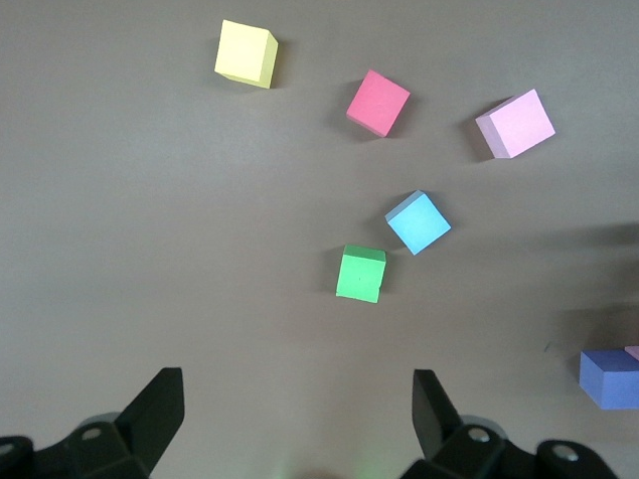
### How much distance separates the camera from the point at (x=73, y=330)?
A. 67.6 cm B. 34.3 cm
A

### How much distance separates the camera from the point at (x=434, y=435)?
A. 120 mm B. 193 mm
A

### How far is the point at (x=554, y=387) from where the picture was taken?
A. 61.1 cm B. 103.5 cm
A

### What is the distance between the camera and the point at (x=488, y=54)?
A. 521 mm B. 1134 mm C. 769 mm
A

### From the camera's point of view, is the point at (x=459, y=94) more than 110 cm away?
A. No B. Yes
A

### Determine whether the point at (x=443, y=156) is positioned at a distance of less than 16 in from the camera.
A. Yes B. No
B

